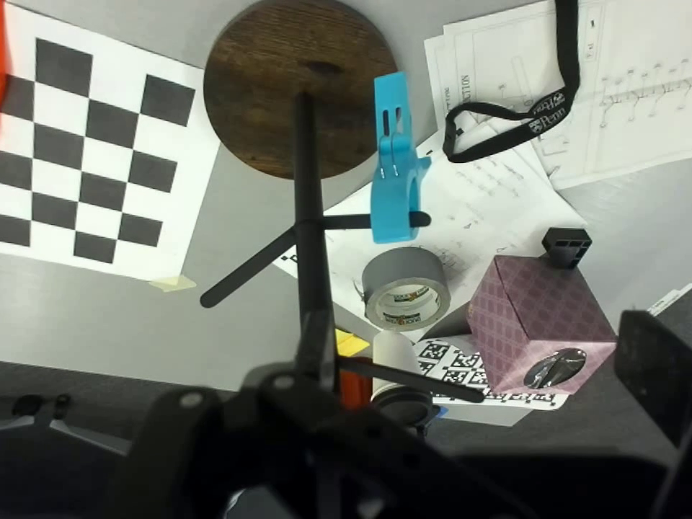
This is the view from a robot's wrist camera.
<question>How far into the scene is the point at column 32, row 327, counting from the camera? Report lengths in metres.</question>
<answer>about 0.656 meters</answer>
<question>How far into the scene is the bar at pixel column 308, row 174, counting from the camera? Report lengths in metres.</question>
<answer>about 0.369 meters</answer>
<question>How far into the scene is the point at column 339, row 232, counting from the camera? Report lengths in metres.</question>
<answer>about 0.581 meters</answer>
